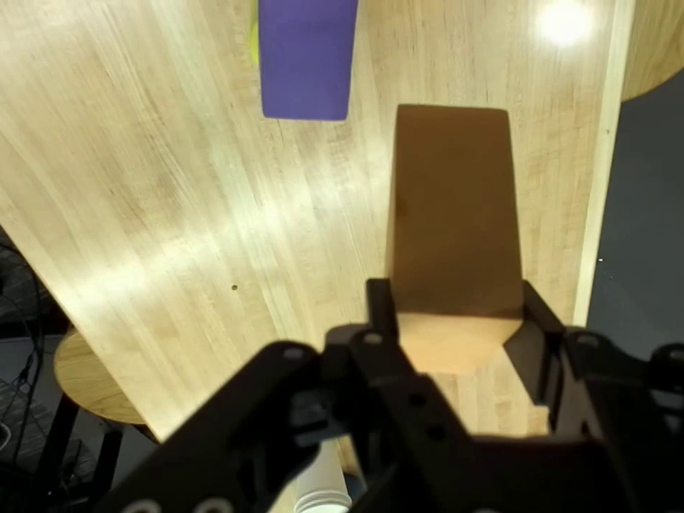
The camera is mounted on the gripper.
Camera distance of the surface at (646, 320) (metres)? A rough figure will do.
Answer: Roughly 2.06 metres from the viewpoint.
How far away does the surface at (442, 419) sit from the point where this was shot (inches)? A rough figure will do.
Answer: Its depth is about 4 inches.
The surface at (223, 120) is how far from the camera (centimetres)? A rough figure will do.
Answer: Estimated at 45 centimetres.
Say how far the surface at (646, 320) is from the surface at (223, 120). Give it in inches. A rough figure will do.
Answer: Around 83 inches.
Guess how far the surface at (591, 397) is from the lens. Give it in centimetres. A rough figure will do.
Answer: Maybe 10 centimetres.
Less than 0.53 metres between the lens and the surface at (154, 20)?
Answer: yep
